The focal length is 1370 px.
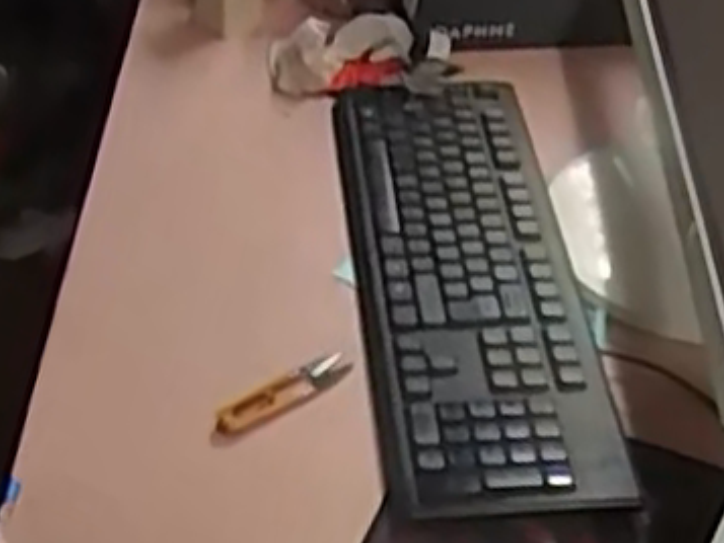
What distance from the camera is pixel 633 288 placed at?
3.275ft

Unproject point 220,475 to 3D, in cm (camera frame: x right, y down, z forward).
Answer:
(-8.8, 12.6, 85.2)

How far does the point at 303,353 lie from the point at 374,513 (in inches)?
5.15

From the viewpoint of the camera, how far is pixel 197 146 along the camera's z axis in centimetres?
107.0

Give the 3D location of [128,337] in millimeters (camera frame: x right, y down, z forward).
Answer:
(-154, 43, 911)

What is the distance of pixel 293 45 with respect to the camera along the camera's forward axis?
3.686 feet

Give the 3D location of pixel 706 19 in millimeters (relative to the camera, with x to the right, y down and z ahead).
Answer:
(307, -225, 1206)

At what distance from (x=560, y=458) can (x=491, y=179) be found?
0.855 feet

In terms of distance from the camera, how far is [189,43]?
1.16 meters

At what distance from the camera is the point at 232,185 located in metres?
1.03

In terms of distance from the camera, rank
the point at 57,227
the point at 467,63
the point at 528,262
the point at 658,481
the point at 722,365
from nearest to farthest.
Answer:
the point at 722,365 < the point at 658,481 < the point at 528,262 < the point at 467,63 < the point at 57,227

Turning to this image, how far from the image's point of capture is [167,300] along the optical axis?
93.8 cm

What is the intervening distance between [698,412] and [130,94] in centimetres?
52.2

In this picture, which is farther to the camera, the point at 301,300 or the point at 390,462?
the point at 301,300

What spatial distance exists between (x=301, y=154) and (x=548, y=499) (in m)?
0.36

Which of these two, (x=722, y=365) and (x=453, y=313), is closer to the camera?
(x=722, y=365)

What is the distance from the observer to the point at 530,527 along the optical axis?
2.642ft

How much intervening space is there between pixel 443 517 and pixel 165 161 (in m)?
0.40

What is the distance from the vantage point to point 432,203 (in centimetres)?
99.0

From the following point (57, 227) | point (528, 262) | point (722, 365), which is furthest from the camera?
point (57, 227)

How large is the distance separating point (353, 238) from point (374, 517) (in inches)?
9.41

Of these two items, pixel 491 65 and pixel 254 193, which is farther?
pixel 491 65

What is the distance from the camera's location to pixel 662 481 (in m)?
0.86
